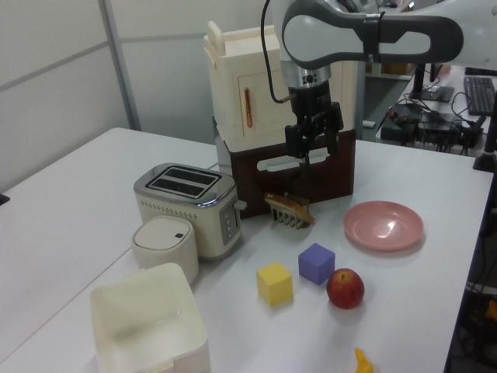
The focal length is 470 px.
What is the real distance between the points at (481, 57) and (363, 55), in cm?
15.2
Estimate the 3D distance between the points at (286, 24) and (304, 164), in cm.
28.8
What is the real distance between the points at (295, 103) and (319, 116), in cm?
6.0
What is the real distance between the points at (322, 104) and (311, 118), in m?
0.037
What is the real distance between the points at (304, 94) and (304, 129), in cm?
6.7
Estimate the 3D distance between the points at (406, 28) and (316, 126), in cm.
29.7
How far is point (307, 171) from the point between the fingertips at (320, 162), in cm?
5.2
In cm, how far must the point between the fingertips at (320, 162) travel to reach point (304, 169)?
5.8
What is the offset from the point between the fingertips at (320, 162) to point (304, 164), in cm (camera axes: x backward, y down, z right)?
4.5, 0.7, -3.7
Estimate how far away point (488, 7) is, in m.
0.592
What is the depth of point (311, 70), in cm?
82.6
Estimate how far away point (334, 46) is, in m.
0.677
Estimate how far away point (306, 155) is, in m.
0.896
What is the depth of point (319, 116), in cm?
90.5
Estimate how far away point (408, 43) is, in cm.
62.6
